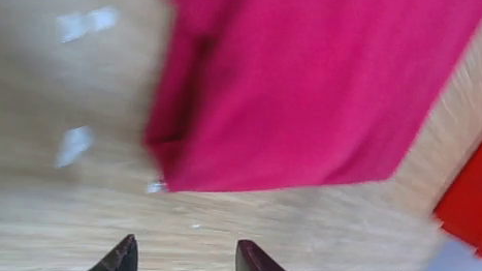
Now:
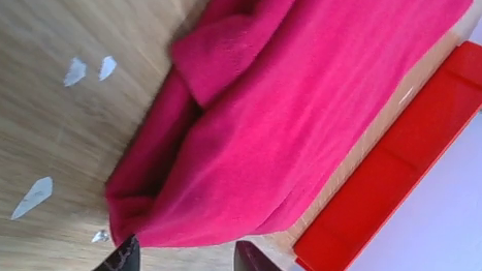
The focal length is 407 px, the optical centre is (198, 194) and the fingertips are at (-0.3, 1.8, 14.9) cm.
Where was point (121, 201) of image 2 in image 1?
[158, 147]
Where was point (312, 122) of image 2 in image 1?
[362, 42]
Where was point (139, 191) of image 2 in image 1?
[172, 136]
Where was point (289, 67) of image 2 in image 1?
out of view
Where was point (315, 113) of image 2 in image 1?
[363, 32]
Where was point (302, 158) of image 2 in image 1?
[362, 86]
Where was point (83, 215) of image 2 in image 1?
[129, 165]
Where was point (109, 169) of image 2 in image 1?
[142, 117]
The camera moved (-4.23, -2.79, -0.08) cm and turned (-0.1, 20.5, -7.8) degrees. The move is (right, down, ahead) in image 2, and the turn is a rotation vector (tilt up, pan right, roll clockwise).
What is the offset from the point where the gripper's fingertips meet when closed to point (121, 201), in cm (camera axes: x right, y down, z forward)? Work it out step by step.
Same point in image 1: (158, 147)
Lens distortion: small
With the camera's turn undone = (158, 147) rotated by (0.1, -20.5, 7.8) degrees = (7, 125)
Shift in x = 7 - 121 = -114 px
Pixels from centre = 7 - 198 = -191 px
Depth = (focal length * move right - pixels from centre * move ahead) / shift = (407 * (-4.23) - (-191) * (-0.08)) / (-114) = (-1721.61 - 15.28) / (-114) = -1736.89 / (-114) = 15.2 cm
Right of the camera = (x - centre x) * depth / focal length = (121 - 198) * 15.2 / 407 = -2.9 cm
Down from the camera = (y - centre y) * depth / focal length = (201 - 194) * 15.2 / 407 = 0.3 cm
Offset = (right, down, depth) - fingertips = (-2.9, 0.3, 15.2) - (-0.3, 1.8, 14.9) = (-2.6, -1.5, 0.3) cm
Between the fingers? maybe
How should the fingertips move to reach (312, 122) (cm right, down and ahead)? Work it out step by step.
Same point in image 1: (362, 42)
Lens distortion: small
With the camera's turn undone = (362, 42) rotated by (0.1, -20.5, 7.8) degrees = (226, 66)
Shift in x = 226 - 312 = -86 px
Pixels from centre = 226 - 198 = 28 px
Depth = (focal length * move right - pixels from centre * move ahead) / shift = (407 * (-4.23) - 28 * (-0.08)) / (-86) = (-1721.61 - (-2.24)) / (-86) = -1719.37 / (-86) = 20.0 cm
Right of the camera = (x - centre x) * depth / focal length = (312 - 198) * 20.0 / 407 = 5.6 cm
Down from the camera = (y - centre y) * depth / focal length = (122 - 194) * 20.0 / 407 = -3.5 cm
Offset = (right, down, depth) - fingertips = (5.6, -3.5, 20.0) - (-0.3, 1.8, 14.9) = (5.9, -5.3, 5.1) cm
Between the fingers? no
